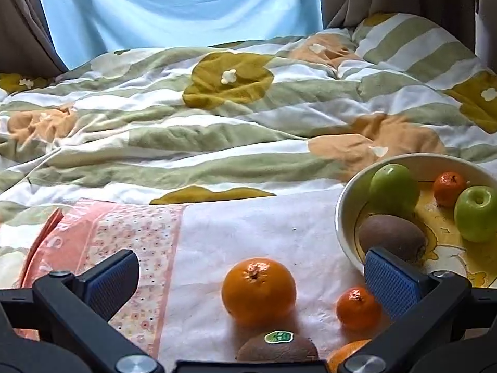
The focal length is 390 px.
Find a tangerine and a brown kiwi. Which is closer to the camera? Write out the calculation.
Tangerine: at (258, 289), depth ≈ 29.7 cm
Brown kiwi: at (278, 346), depth ≈ 26.1 cm
Comparison: 26.1 < 29.7
Answer: brown kiwi
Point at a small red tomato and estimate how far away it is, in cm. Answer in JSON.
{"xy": [449, 186], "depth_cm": 36.8}
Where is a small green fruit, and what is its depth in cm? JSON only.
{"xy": [394, 188], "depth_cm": 36.3}
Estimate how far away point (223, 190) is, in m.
0.752
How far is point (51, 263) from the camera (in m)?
0.402
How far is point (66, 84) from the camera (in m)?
1.298
